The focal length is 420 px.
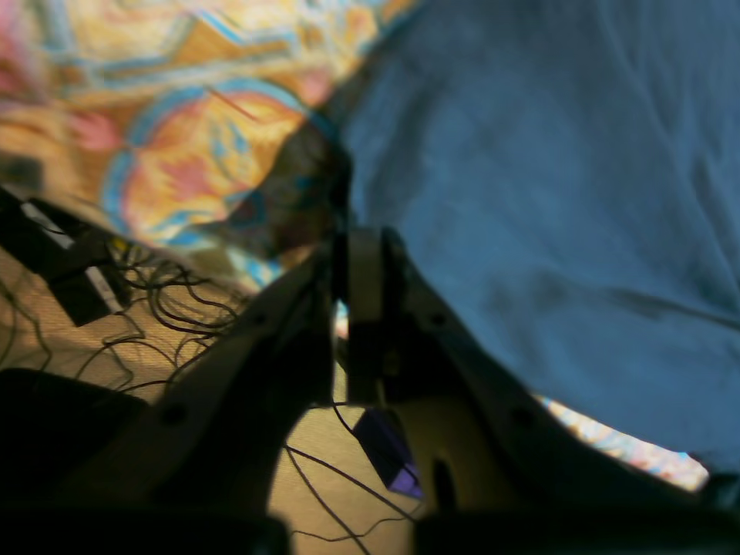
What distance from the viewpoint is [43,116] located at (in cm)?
11.8

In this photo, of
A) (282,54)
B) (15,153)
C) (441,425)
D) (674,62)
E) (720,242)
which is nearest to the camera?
(441,425)

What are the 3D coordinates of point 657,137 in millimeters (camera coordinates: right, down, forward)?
(138, -68, 205)

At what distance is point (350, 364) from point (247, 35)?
111 mm

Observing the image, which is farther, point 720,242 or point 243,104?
point 720,242

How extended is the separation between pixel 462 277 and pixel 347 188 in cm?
6.6

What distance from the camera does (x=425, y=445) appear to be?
88mm

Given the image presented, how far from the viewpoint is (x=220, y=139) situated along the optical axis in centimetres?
13.9

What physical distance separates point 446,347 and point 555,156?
146 millimetres

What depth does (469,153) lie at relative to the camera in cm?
17.0

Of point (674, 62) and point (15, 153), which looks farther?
point (674, 62)

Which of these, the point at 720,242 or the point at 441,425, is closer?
the point at 441,425

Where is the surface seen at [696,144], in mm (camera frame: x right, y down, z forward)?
(167, -68, 217)

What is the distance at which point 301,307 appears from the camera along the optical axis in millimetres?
88

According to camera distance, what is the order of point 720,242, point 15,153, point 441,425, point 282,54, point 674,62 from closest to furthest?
point 441,425 → point 15,153 → point 282,54 → point 674,62 → point 720,242

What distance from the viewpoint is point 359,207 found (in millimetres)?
157

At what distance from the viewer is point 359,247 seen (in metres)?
0.105

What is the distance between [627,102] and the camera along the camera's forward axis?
0.193 meters

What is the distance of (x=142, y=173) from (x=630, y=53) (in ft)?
0.669

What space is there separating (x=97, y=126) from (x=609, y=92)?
0.660 feet

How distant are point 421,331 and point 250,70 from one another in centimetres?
10.8

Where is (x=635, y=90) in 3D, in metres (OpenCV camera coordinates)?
(0.120, -0.084, 0.192)

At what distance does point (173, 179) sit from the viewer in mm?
136
